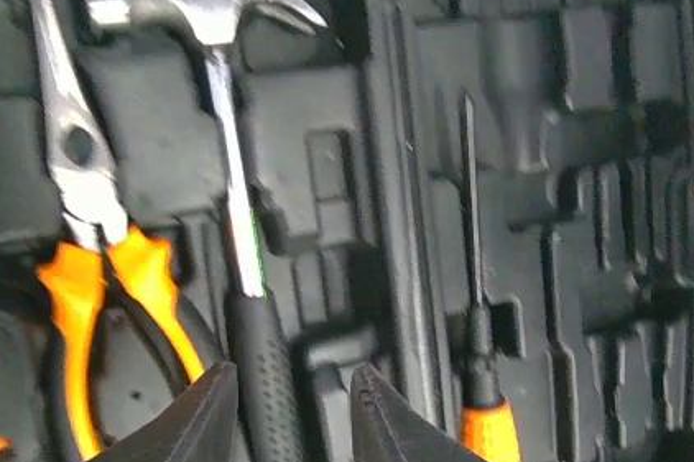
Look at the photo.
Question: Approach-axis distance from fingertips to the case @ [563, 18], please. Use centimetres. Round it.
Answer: approximately 15 centimetres

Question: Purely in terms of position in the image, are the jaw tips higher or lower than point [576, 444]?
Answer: higher

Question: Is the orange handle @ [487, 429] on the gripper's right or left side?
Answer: right

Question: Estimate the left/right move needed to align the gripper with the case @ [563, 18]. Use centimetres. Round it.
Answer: 10 centimetres to the right

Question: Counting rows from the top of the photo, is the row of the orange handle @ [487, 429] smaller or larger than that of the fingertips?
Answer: larger

